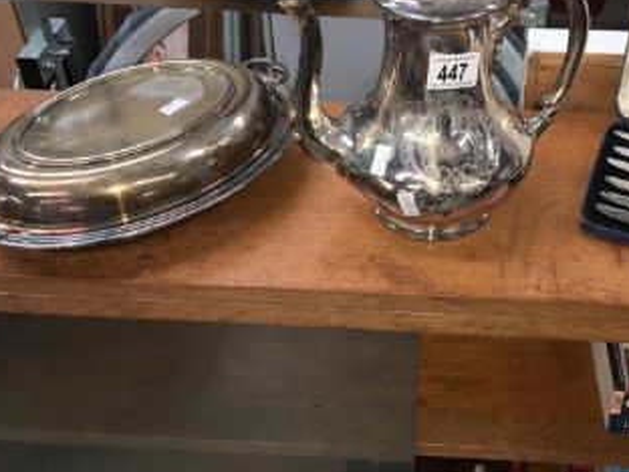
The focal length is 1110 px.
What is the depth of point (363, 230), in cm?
83.3
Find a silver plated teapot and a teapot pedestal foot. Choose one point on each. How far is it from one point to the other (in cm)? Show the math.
Silver plated teapot: pixel (438, 93), depth ≈ 75.2 cm
Teapot pedestal foot: pixel (430, 230), depth ≈ 81.6 cm
Offset across the image ≈ 9.6 cm
Depth offset = 81.6 − 75.2 = 6.4 cm
Total distance = √(offset across the image² + depth offset²) = √(9.6² + 6.4²) = 11.5 cm
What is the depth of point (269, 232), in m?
0.83
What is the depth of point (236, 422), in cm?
98.8
